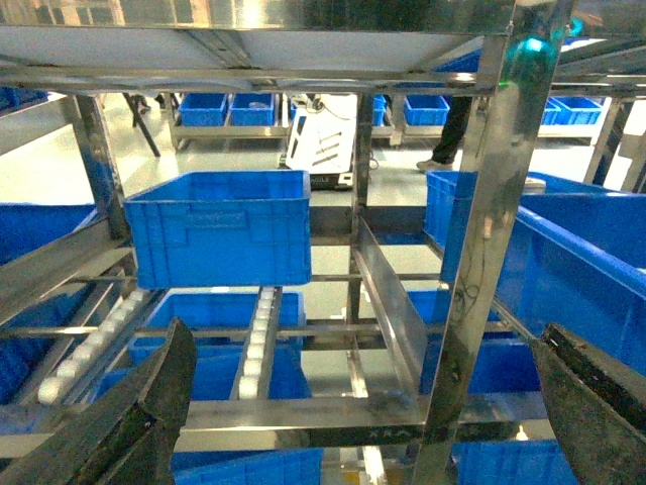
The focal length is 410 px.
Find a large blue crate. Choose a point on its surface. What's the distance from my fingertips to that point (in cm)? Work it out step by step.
Where the fingertips would meet: at (366, 344), depth ≈ 10.0 cm
Large blue crate: at (207, 227), depth ≈ 69.9 cm
Ahead = object depth - fingertip depth = 69.9 - 10.0 = 59.9 cm
Right of the fingertips ≈ -22.1 cm
Down from the fingertips ≈ -6.4 cm
Distance = √(ahead² + right² + down²) = √(59.9² + (-22.1)² + (-6.4)²) = 64.2 cm
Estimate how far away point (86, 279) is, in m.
0.908
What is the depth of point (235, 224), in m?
0.701
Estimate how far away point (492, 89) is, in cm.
27.6
